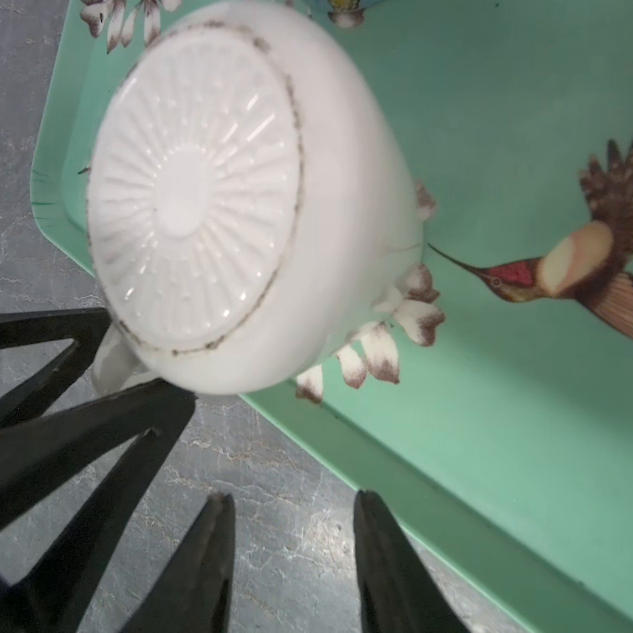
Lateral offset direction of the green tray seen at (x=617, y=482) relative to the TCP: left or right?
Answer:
Right.
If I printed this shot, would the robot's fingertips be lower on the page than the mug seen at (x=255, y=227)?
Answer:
Yes.
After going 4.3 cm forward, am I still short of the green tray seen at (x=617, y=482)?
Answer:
no
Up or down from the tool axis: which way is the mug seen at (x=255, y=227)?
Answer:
Up.
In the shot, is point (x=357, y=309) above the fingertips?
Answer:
Yes.
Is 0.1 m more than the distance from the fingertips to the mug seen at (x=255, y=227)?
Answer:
yes
